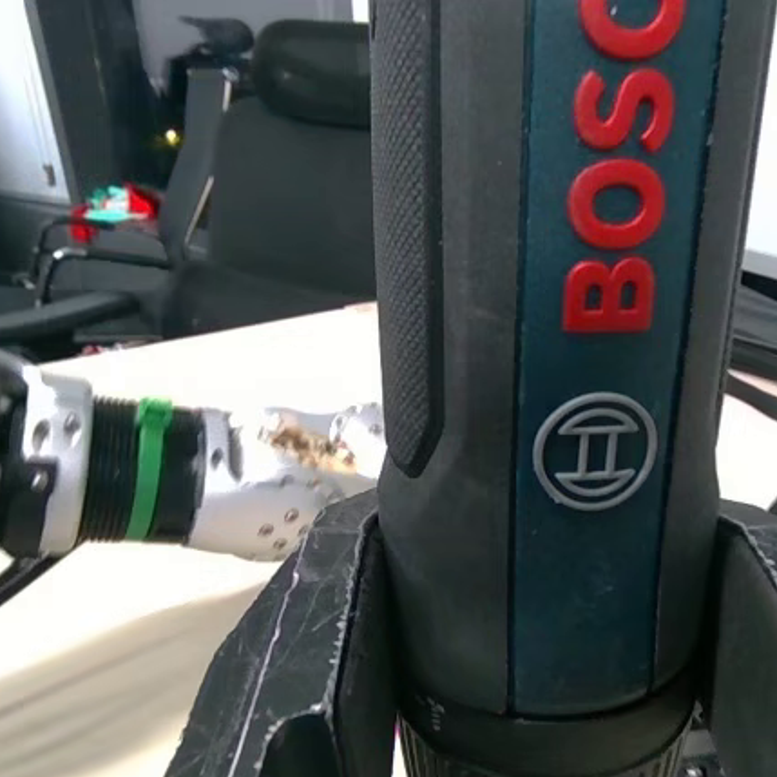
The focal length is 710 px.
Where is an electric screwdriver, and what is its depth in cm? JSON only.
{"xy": [565, 143], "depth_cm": 5.7}
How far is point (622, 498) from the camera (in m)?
0.066
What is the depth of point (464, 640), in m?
0.071
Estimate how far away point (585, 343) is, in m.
0.061
